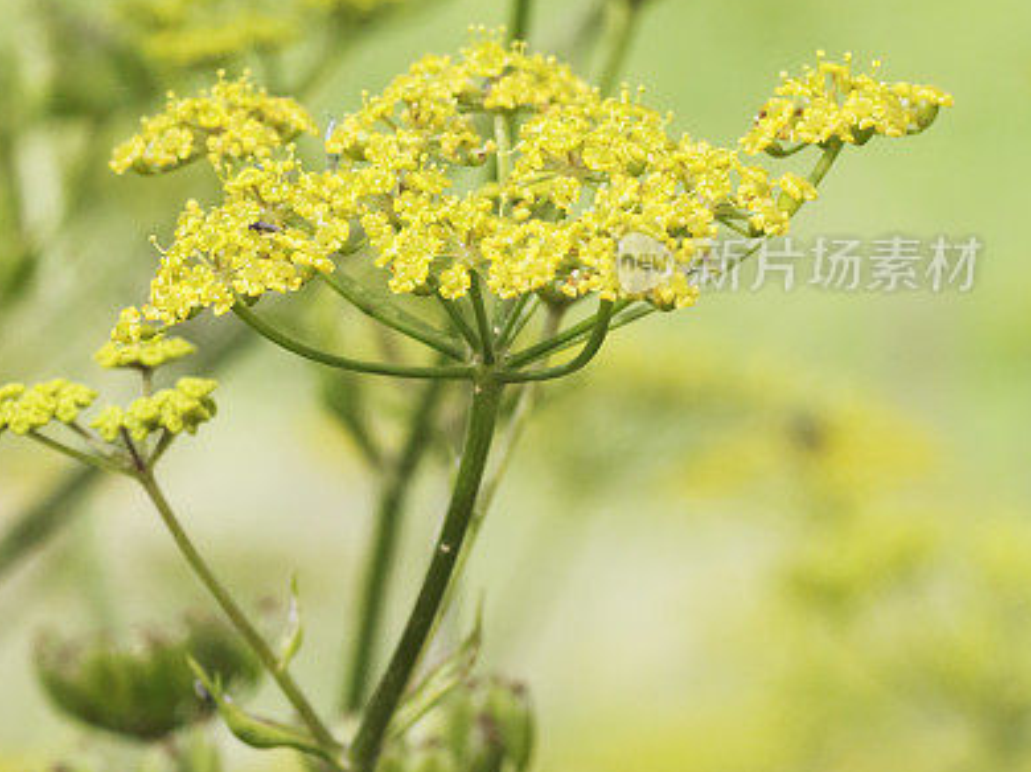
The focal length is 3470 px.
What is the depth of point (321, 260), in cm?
23.5
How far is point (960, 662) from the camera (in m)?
0.428
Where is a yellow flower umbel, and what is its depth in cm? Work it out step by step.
Pixel: (469, 204)
Opposite edges: (175, 228), (921, 125)
Apparent span = sqrt((921 - 175)**2 + (228 - 125)**2) = 753 px
Real span ~ 5.2 cm
Depth = focal length * real span / apparent span = 3470 * 5.2 / 753 = 24.0 cm
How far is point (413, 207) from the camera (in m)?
0.237
